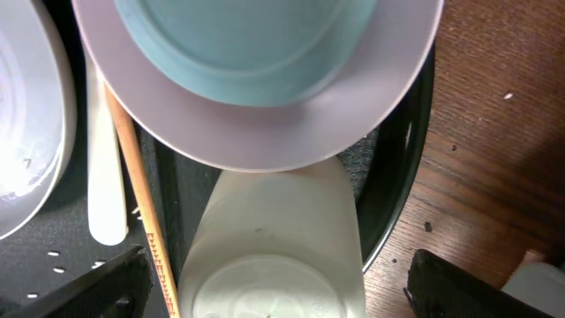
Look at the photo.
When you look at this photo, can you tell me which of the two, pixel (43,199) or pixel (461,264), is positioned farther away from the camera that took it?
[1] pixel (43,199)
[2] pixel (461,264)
[2]
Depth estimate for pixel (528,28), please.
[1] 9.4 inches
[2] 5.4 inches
[2]
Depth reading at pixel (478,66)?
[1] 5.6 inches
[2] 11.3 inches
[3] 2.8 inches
[1]
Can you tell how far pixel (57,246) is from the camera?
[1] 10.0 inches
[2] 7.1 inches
[2]
